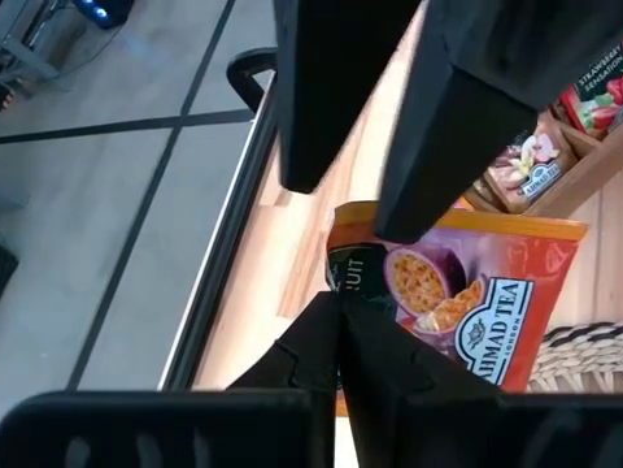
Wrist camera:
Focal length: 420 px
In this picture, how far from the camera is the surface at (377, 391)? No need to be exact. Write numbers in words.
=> seven centimetres
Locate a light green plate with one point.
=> light green plate not visible
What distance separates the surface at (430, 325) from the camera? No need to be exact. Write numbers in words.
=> twelve centimetres
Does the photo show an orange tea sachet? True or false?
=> true
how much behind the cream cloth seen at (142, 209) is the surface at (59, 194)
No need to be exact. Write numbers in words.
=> can't see any cream cloth
